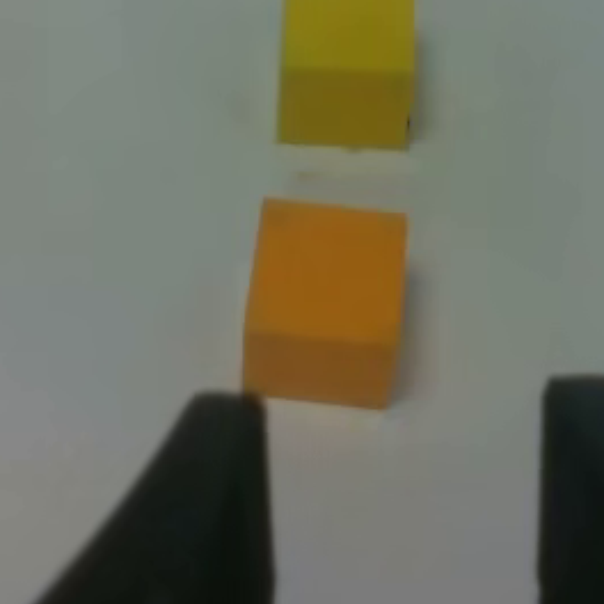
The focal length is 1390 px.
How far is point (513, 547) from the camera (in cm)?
36.7
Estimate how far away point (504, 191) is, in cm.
43.7
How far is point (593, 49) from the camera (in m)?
0.48
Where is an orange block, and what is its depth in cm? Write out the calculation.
Location: (328, 284)
Edge pixels: (315, 399), (337, 206)
Span in the image = sqrt((337 - 315)^2 + (399 - 206)^2) = 194 px
True span ≈ 5.3 cm
Depth = focal length * true span / span in the image = 1390 * 5.3 / 194 = 38.0 cm
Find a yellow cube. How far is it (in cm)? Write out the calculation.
Location: (348, 51)
Edge pixels: (281, 53), (414, 61)
Span in the image = sqrt((414 - 281)^2 + (61 - 53)^2) = 133 px
True span ≈ 4.0 cm
Depth = focal length * true span / span in the image = 1390 * 4.0 / 133 = 41.8 cm
